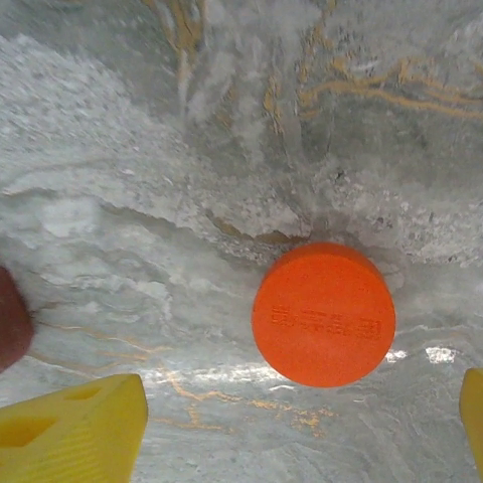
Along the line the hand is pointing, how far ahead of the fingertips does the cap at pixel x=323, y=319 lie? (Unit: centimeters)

4.2 cm.

